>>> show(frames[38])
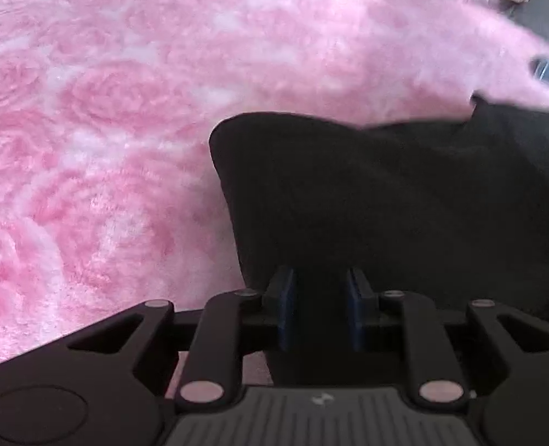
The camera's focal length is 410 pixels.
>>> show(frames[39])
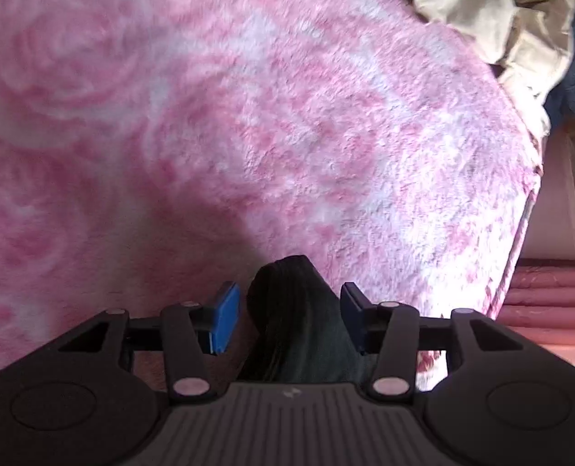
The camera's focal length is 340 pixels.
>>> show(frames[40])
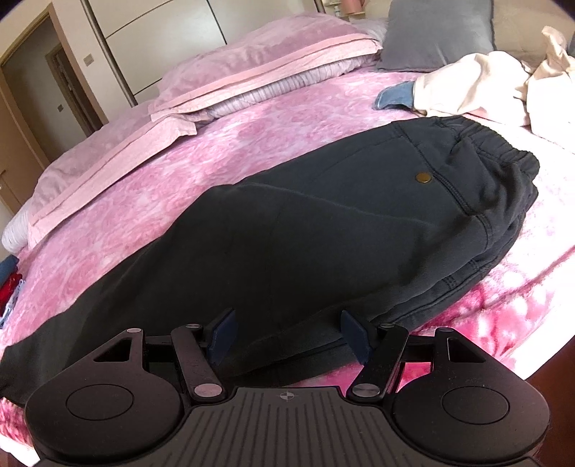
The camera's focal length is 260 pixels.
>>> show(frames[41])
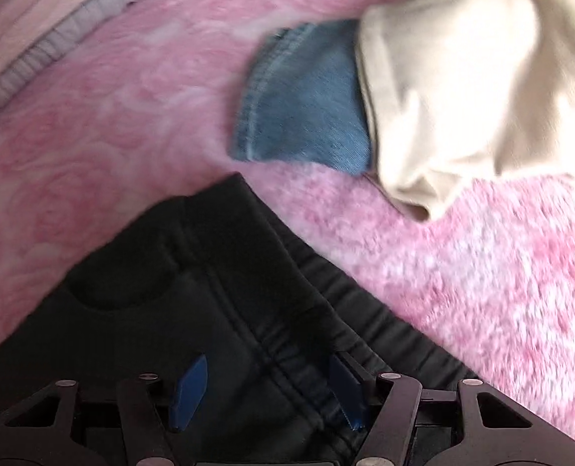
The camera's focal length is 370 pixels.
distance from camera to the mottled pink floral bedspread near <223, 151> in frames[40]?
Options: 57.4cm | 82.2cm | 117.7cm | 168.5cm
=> 57.4cm
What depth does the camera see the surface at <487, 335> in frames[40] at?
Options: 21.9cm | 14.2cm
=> 14.2cm
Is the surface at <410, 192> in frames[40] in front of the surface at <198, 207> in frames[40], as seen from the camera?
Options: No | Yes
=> Yes
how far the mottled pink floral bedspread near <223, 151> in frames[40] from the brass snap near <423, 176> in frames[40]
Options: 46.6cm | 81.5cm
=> 46.6cm
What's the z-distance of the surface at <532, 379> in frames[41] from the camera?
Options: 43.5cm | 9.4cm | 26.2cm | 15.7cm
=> 15.7cm
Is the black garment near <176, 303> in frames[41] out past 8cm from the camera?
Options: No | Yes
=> Yes
